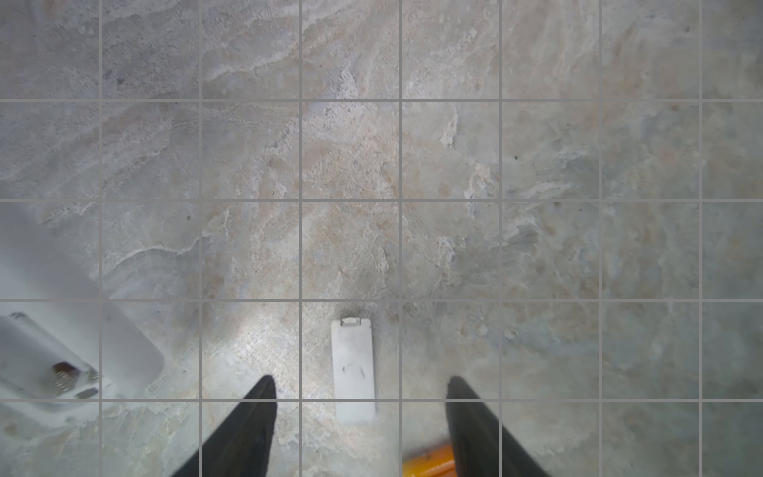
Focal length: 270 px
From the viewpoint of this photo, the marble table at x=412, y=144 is 7 inches away.
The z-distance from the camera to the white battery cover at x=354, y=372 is 6 inches.
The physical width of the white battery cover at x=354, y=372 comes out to 1 inch.
